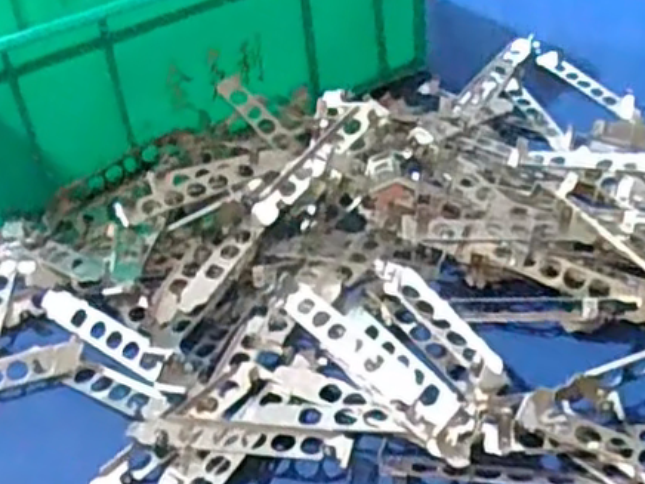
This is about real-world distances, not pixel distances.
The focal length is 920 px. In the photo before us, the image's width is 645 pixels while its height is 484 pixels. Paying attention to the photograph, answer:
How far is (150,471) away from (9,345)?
0.151 m

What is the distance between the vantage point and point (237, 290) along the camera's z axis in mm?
578

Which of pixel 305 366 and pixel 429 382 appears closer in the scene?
pixel 429 382

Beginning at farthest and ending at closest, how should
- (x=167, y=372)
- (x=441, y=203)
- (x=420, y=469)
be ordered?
(x=441, y=203), (x=167, y=372), (x=420, y=469)

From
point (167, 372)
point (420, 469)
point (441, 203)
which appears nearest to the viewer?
point (420, 469)

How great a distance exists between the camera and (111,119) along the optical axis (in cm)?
66.9

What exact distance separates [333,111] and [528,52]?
0.251 metres

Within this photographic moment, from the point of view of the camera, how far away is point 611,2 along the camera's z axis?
88.0 cm

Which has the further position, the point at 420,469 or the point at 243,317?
the point at 243,317

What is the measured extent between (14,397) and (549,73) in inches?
19.15

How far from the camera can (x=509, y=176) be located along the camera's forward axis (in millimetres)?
633

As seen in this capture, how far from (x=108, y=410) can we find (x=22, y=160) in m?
0.217

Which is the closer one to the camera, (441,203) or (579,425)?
(579,425)

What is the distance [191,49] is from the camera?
0.677 metres

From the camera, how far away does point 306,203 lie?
61.4 cm

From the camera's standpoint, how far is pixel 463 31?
84.0 centimetres

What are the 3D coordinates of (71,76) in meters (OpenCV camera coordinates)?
(-0.173, -0.115, 0.637)

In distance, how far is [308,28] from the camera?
2.371 feet

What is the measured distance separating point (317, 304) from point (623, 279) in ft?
0.587

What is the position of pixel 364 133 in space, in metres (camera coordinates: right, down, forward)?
(0.029, -0.073, 0.617)

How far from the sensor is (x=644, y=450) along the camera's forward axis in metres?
0.452

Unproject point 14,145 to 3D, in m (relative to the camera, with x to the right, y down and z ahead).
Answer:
(-0.213, -0.067, 0.639)

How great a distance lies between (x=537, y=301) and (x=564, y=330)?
0.031m
